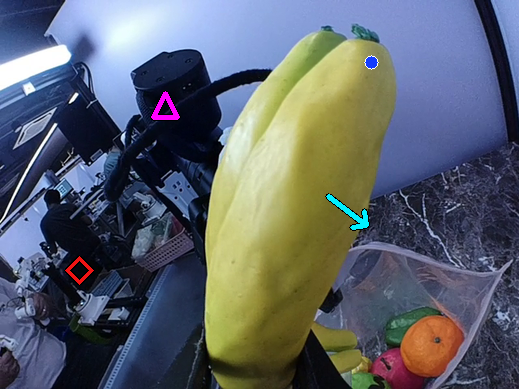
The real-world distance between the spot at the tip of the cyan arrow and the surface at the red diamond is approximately 112.9 inches.
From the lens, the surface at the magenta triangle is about 7.2 inches away.
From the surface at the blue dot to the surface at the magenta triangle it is 6.4 inches.
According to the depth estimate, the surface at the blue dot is 2.0 inches from the camera.
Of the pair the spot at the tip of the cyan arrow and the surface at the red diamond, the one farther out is the surface at the red diamond.
